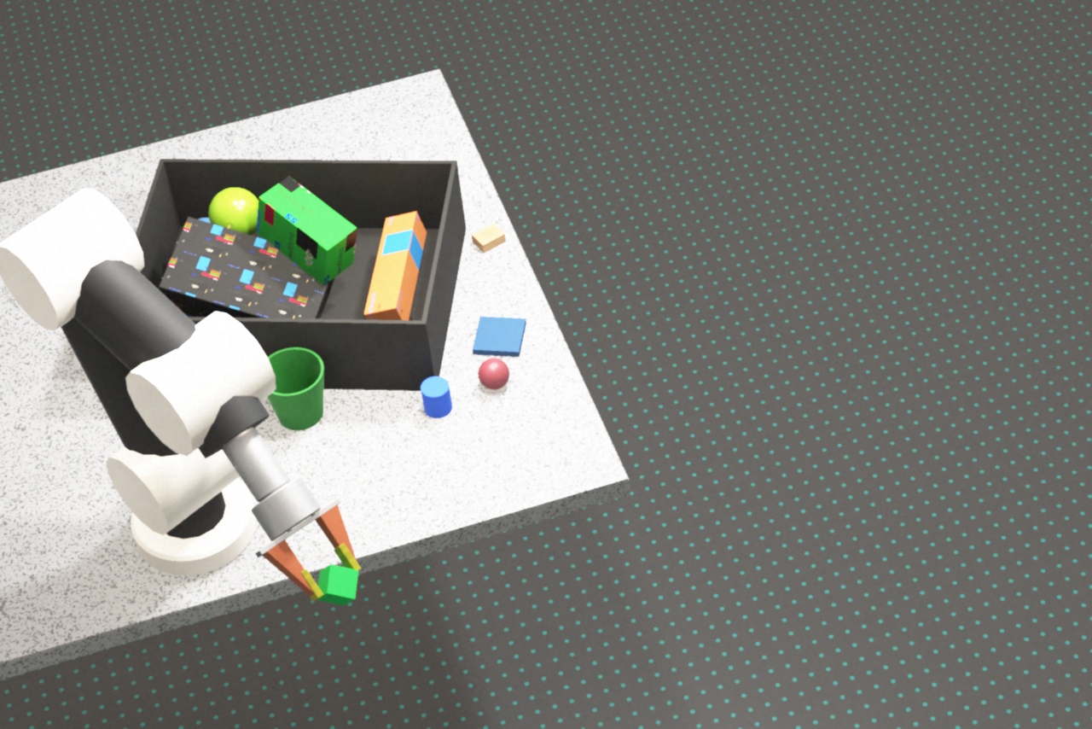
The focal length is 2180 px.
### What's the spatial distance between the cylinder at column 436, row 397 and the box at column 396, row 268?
about 0.20 metres

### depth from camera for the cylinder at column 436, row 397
about 2.67 metres

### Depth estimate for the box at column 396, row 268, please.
about 2.78 metres

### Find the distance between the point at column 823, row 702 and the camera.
about 3.24 metres

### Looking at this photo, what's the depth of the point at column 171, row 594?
about 2.54 metres

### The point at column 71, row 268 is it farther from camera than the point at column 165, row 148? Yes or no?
no

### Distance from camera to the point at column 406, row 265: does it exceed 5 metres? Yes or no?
no

